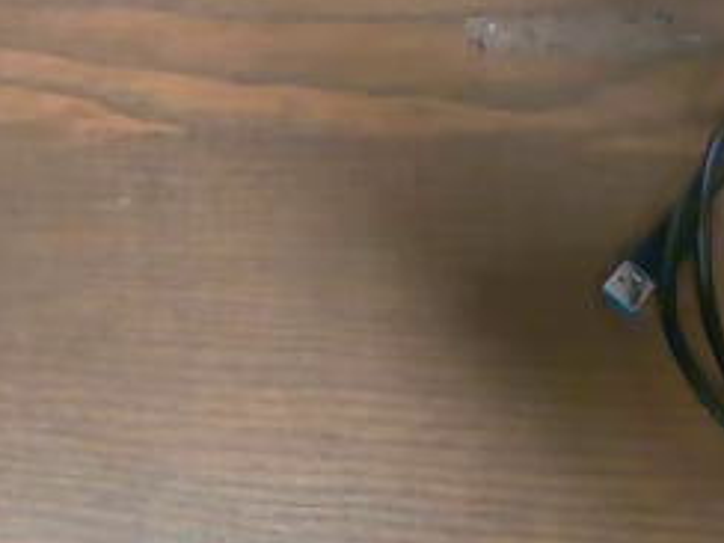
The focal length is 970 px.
Input: How far is the surface at 256,40 to the surface at 345,256? A rough figure will do. Write numbers in words.
Output: ninety millimetres
Input: How much distance lies between the surface at 648,295 and the surface at 499,339, point to point? A rough figure will do. Write numbers in words.
Output: forty-nine millimetres
Input: What is the Euclidean distance between the surface at 129,19 and the surface at 580,224? A rough figure will do. Write numbers in words.
Output: one hundred seventy-nine millimetres
